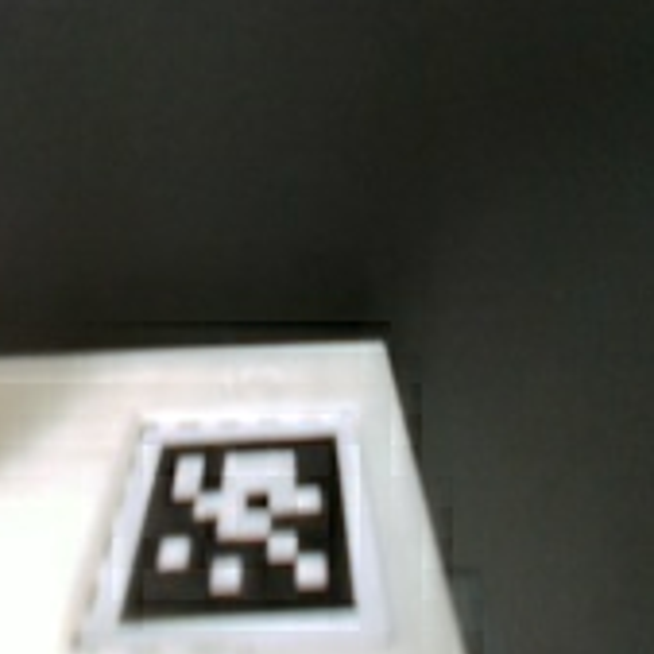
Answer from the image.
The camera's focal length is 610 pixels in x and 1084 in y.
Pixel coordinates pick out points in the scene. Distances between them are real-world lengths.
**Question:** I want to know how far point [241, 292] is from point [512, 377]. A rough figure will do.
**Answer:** about 5 cm

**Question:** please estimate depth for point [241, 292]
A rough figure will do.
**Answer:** about 10 cm

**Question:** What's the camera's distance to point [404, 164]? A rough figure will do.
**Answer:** about 10 cm

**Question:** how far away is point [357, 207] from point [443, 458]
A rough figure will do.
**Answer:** about 3 cm

